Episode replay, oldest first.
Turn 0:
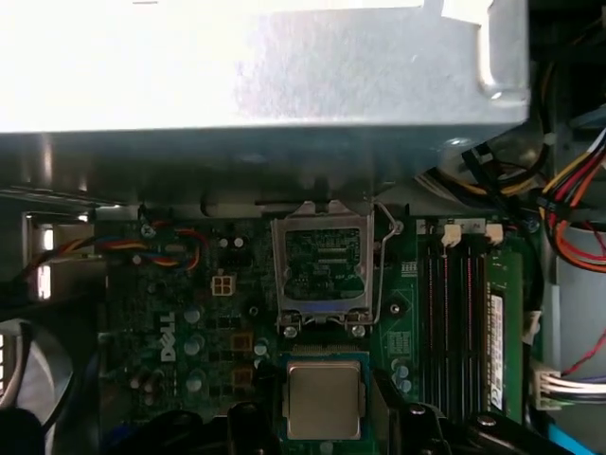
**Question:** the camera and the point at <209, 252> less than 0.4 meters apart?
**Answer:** yes

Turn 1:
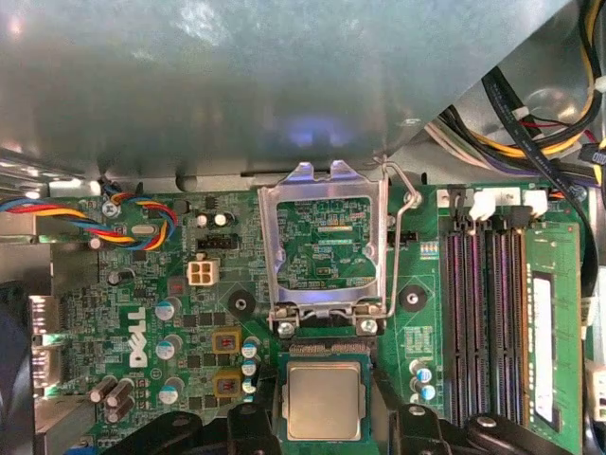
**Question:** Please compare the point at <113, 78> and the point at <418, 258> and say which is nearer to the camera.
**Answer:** the point at <113, 78>

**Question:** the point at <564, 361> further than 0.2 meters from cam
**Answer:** no

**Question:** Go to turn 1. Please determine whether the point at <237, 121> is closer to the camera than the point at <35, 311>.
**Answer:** yes

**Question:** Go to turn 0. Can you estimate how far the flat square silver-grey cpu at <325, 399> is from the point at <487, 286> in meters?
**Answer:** 0.100 meters

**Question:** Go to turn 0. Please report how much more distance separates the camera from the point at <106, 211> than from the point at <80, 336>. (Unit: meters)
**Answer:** 0.065 meters

